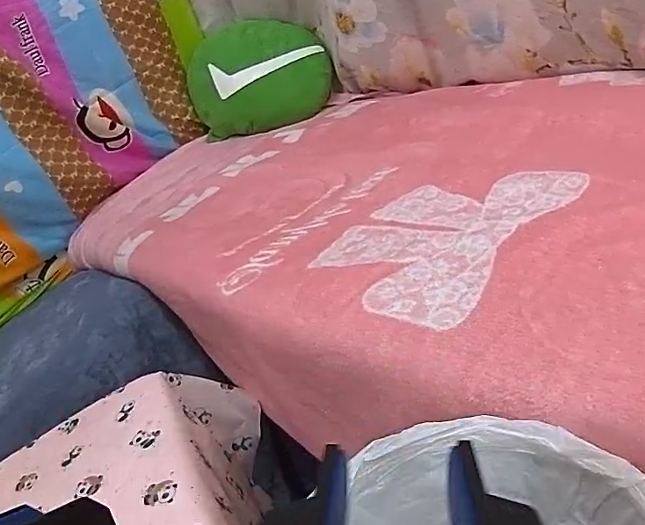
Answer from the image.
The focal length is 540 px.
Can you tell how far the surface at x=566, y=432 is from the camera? around 299 mm
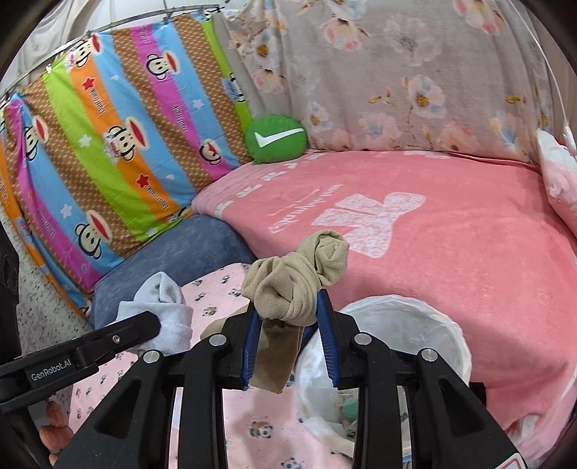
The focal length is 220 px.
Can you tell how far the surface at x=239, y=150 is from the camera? around 1201 mm
